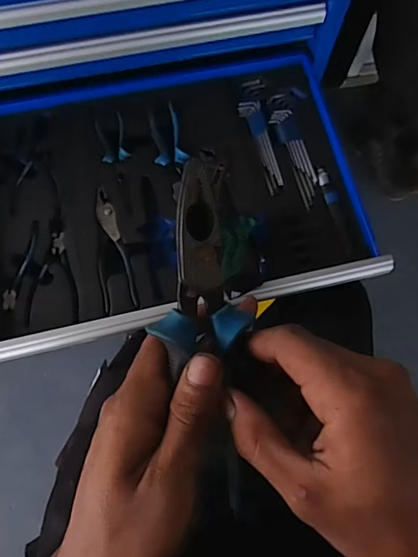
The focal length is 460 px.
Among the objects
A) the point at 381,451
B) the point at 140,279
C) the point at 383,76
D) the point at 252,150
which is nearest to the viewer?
the point at 381,451

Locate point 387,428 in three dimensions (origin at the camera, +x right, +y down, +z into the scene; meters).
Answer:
(0.078, 0.066, 0.200)

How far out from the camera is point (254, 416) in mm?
233

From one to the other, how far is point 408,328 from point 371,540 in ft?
5.945

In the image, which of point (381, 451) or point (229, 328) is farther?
point (229, 328)

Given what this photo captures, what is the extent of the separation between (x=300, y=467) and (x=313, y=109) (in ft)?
2.259

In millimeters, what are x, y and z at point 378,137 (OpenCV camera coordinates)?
(560, -465, 1503)

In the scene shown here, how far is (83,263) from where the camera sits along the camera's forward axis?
2.254ft

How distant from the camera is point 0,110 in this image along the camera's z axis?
74.9cm

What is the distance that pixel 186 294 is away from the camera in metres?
0.251

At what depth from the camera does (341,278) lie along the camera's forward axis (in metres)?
0.658

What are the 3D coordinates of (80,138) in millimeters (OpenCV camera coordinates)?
(-208, -227, 740)

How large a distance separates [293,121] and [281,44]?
131 mm

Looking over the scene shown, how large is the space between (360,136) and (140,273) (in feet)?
3.985

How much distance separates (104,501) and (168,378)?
0.216 feet

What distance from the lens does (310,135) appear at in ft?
2.498

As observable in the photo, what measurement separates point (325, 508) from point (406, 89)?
1418 millimetres

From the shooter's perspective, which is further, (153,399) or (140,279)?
(140,279)

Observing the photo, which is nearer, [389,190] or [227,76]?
[227,76]

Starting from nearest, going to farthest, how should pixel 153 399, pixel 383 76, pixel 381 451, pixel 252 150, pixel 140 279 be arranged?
pixel 381 451
pixel 153 399
pixel 140 279
pixel 252 150
pixel 383 76

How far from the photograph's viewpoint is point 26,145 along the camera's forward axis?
73.8cm

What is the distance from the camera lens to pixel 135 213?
0.717 meters

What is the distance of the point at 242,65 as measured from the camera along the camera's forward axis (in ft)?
2.597
